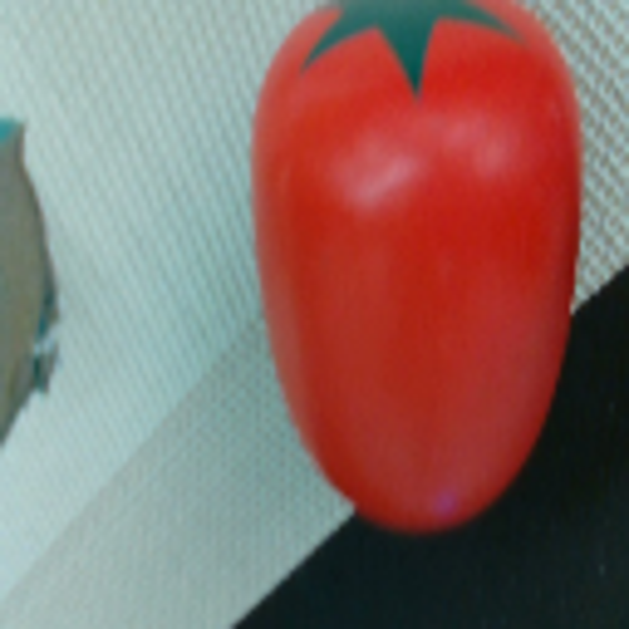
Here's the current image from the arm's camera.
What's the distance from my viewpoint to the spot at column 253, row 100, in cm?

10.6

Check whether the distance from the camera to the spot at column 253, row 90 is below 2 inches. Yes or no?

No.

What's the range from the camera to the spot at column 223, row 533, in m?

0.137

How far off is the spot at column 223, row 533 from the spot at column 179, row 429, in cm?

2.2

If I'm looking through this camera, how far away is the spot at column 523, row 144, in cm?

7.2

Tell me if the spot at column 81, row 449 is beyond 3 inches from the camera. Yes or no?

Yes.

